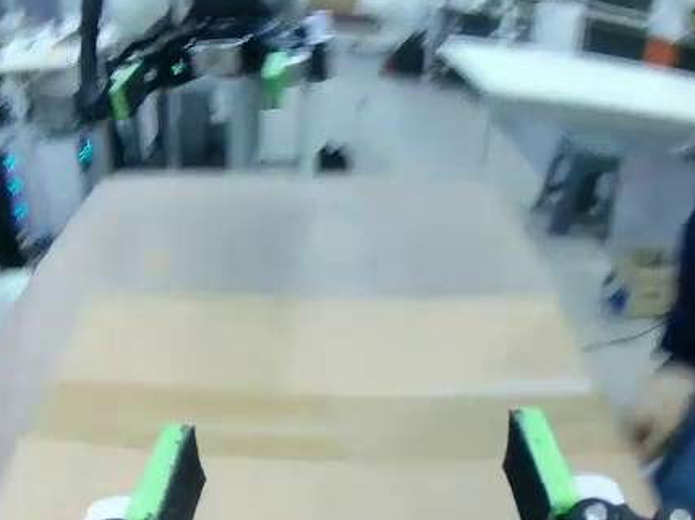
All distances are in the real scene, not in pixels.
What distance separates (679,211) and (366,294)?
2914mm

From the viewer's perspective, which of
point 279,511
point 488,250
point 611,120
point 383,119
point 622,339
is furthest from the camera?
point 383,119

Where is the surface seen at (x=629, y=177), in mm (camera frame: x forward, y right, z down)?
(3198, 1684, -492)

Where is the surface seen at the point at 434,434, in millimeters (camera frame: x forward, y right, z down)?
(312, 49, 97)

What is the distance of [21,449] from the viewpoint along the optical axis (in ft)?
0.90

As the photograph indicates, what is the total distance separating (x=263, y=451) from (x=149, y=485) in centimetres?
17.7

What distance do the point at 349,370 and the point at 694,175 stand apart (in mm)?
3836

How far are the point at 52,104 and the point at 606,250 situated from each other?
237.9cm

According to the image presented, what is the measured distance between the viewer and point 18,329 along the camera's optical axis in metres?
0.52

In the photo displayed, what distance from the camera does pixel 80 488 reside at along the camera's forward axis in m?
0.26

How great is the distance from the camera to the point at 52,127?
2.02m

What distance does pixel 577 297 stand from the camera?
2.11m

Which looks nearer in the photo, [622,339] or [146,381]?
[146,381]

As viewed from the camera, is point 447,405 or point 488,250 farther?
point 488,250

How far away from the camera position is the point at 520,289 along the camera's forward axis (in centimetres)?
62.4

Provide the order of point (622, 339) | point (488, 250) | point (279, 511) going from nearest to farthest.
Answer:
point (279, 511) → point (488, 250) → point (622, 339)

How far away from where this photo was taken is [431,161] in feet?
9.94

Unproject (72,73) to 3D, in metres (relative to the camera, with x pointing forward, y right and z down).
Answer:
(1.884, -0.992, -0.678)

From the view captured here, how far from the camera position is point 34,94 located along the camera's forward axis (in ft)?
6.39

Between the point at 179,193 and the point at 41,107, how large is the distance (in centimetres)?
159.1

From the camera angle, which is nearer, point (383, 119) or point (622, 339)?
point (622, 339)

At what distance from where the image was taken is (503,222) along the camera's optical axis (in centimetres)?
75.8

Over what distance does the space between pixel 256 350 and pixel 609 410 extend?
0.22 m
